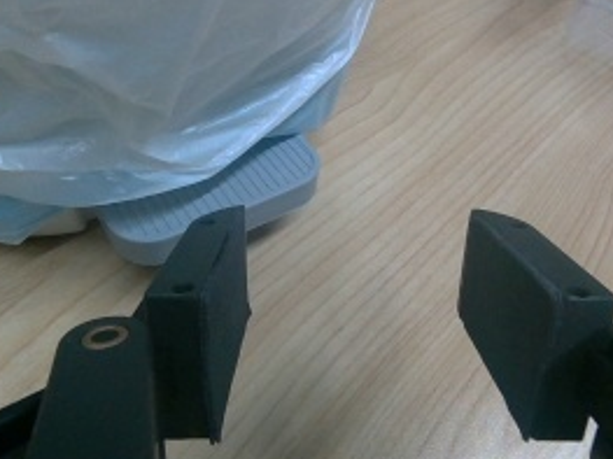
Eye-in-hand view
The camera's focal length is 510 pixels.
[request] Need depth of the pale plastic liner seen at (85,59) from the camera.
[reply] 8.8 cm
[request] Which sits further from the lens, pixel (38,129) or pixel (173,283)?
[reply] Pixel (38,129)
[request] Guess how far pixel (318,297) is from the lens.
[reply] 16.6 cm
